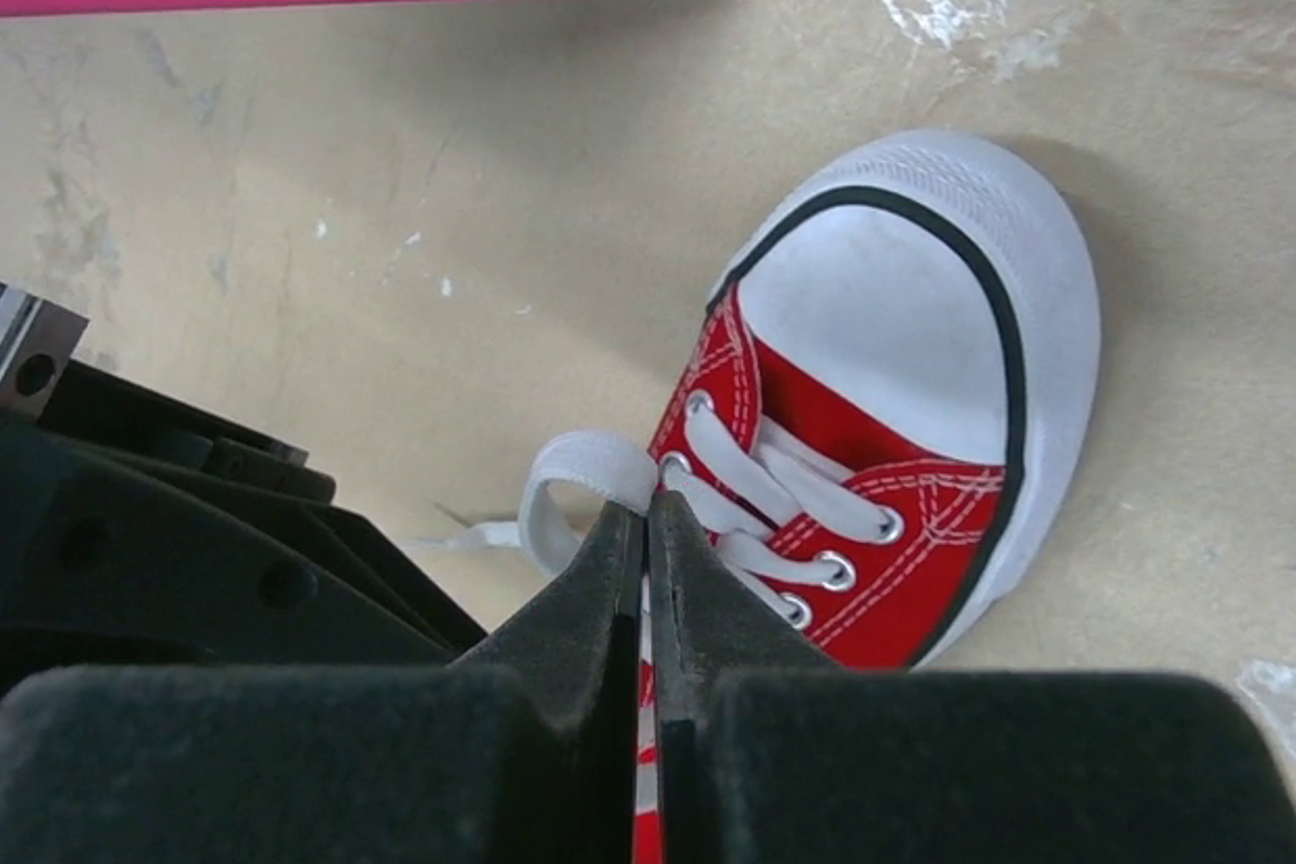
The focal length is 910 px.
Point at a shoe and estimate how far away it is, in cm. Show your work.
Position in the image: (862, 449)
Opposite edges: (712, 294), (1012, 587)
Apparent span = sqrt((1012 - 712)^2 + (587 - 294)^2) = 419 px
True span ≈ 9.1 cm
Distance from the camera = focal length * true span / apparent span = 910 * 9.1 / 419 = 19.8 cm
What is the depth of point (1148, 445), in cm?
19.3
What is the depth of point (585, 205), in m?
0.268
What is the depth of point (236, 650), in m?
0.135
